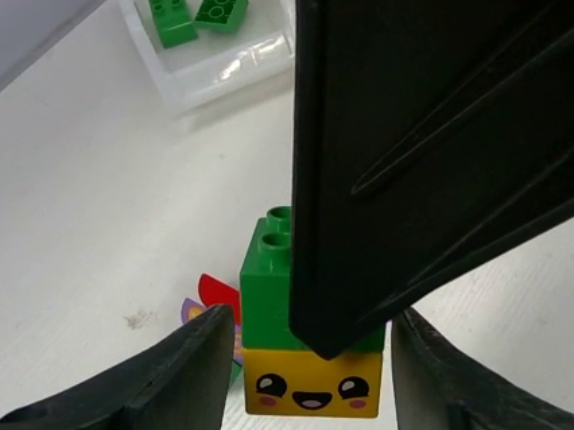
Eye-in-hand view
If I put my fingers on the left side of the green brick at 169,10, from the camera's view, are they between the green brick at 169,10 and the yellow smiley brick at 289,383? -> no
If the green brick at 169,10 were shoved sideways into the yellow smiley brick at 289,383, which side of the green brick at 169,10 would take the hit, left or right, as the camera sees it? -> right
